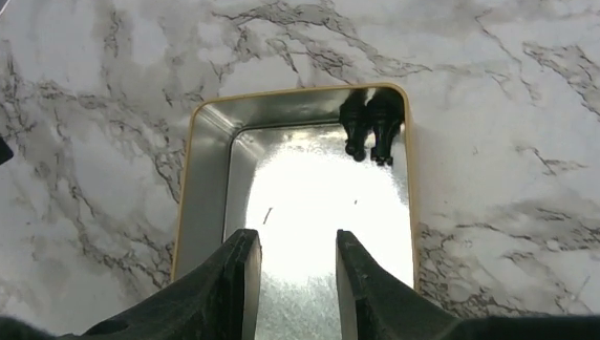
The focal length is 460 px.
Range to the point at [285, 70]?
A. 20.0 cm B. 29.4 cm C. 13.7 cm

B

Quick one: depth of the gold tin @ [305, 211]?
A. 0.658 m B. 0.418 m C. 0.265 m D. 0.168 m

C

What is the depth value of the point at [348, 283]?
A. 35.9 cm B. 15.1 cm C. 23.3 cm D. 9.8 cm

D

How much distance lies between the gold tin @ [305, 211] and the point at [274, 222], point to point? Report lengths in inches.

0.8 in

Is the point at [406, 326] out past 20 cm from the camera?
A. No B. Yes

A

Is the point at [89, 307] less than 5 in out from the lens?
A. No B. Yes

A

